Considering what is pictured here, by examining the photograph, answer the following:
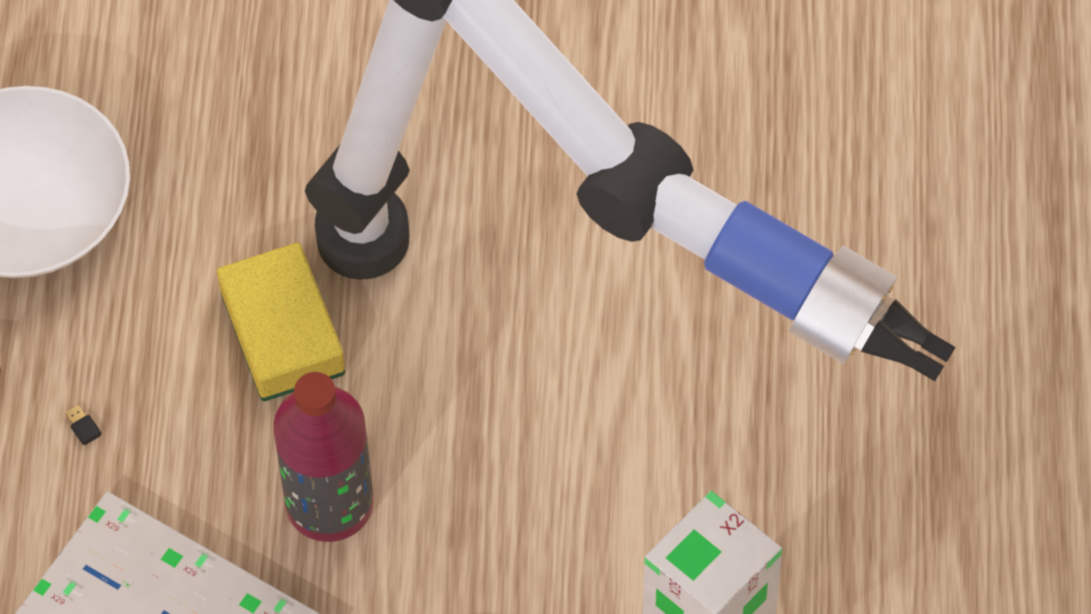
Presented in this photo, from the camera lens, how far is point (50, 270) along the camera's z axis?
10.249ft

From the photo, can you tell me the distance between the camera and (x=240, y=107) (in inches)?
127.89

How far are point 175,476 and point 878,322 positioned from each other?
653 millimetres

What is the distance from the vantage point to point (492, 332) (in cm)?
314.6

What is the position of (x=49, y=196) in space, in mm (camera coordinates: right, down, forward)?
(-398, -89, 3205)

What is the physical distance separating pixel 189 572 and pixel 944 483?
22.96 inches

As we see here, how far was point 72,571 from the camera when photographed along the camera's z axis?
302.7cm

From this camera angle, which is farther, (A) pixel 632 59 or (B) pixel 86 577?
(A) pixel 632 59

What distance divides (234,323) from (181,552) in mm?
201

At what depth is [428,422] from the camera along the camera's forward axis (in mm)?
3108

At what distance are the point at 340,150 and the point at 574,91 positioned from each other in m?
0.35

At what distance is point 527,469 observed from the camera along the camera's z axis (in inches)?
121.58

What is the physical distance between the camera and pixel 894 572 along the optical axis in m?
3.04

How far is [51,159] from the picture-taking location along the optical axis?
322.0cm

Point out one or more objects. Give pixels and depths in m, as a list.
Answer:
- bottle (323, 460): 2.943 m

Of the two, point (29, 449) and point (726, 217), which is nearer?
point (726, 217)

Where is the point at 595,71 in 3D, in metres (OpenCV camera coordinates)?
(0.041, -0.193, 3.261)

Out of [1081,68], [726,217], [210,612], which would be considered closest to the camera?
[726,217]
